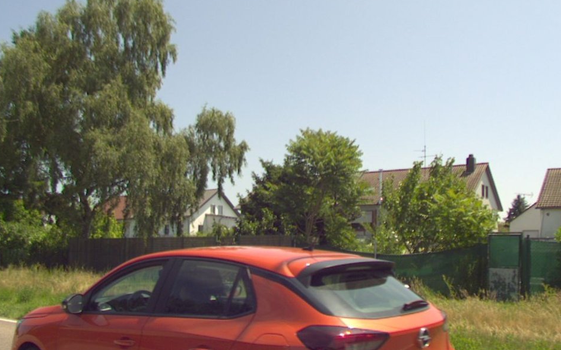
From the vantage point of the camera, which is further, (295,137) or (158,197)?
(158,197)

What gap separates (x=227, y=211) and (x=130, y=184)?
48.0 metres

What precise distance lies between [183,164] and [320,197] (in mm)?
8187

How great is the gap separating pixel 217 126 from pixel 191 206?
4.66 m

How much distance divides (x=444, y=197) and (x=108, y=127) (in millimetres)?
16269

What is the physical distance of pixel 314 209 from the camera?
21.0 metres

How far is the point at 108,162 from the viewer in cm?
2491

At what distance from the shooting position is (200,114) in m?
32.1

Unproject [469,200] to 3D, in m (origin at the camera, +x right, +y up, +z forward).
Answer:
(5.55, -0.75, 17.78)

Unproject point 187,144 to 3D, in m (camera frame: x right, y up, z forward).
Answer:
(-5.04, 1.58, 31.92)

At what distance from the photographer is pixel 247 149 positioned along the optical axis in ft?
109

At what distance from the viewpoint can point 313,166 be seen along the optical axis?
884 inches

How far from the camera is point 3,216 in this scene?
38835 millimetres

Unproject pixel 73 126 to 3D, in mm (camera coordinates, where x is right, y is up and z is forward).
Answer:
(-9220, 2115, 26197)

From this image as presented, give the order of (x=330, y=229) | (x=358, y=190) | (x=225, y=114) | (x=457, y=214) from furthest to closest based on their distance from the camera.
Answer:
(x=225, y=114) > (x=330, y=229) > (x=358, y=190) > (x=457, y=214)

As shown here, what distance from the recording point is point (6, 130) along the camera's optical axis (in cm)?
2720

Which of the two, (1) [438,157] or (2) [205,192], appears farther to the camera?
(2) [205,192]

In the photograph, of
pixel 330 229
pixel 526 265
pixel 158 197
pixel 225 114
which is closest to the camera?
pixel 526 265

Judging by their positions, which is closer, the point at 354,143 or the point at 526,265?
the point at 526,265

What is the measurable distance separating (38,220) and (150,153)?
648 inches

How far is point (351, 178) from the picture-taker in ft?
74.4

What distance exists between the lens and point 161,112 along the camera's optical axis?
3118cm

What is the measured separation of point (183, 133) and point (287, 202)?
1385 centimetres
